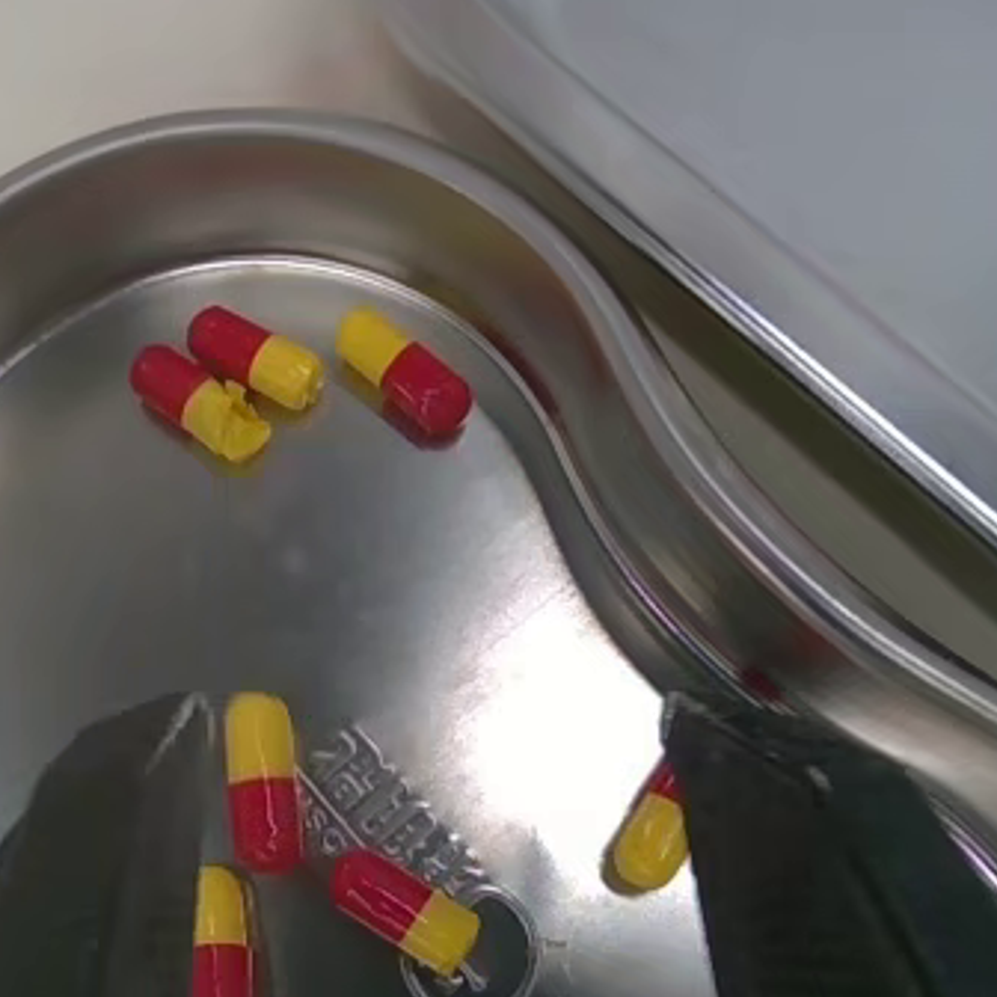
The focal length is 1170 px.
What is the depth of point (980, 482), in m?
0.121
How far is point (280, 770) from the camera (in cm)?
13.3
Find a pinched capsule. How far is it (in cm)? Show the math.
Pixel: (238, 351)
Opposite edges: (190, 326), (318, 389)
Size in the image = √((318 − 190)² + (389 − 326)²) = 143 px
Real size ≈ 1.9 cm
Depth = focal length × real size ÷ size in the image = 1170 × 1.9 ÷ 143 = 15.5 cm
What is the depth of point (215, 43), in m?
0.174
